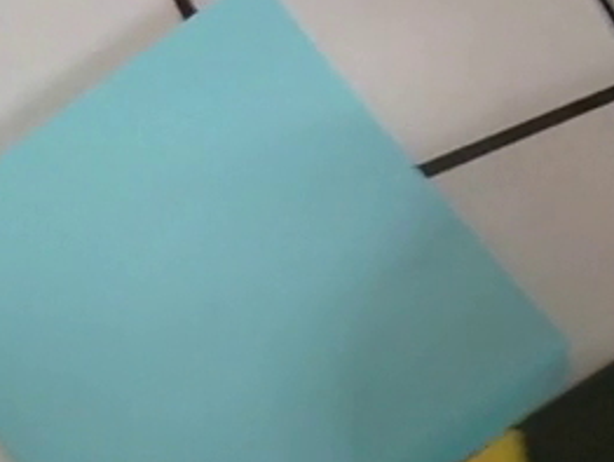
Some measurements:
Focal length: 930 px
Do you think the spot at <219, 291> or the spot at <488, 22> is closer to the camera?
The spot at <219, 291>.
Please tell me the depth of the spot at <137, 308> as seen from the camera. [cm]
19.6 cm.
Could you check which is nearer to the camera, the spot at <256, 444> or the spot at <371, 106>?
The spot at <256, 444>.
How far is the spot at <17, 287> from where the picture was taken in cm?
19.5 cm.
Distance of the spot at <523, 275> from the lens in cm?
21.0 cm.
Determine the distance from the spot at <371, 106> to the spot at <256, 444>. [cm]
8.3 cm.
